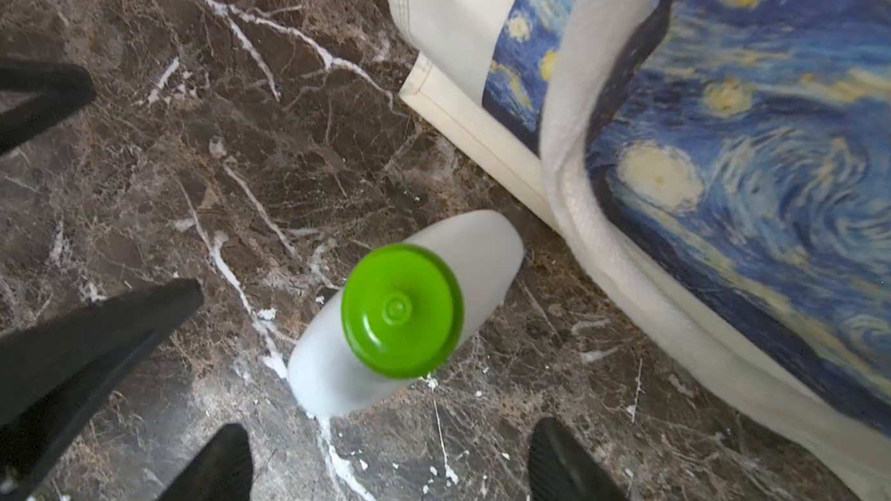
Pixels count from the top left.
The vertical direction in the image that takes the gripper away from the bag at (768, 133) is down.
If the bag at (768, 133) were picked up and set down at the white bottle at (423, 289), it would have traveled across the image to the left.
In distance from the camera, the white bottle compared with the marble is closer.
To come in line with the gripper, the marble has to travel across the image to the right.
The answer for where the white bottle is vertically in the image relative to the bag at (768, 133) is down.
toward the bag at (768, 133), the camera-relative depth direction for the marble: closer
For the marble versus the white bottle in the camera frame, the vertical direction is up.
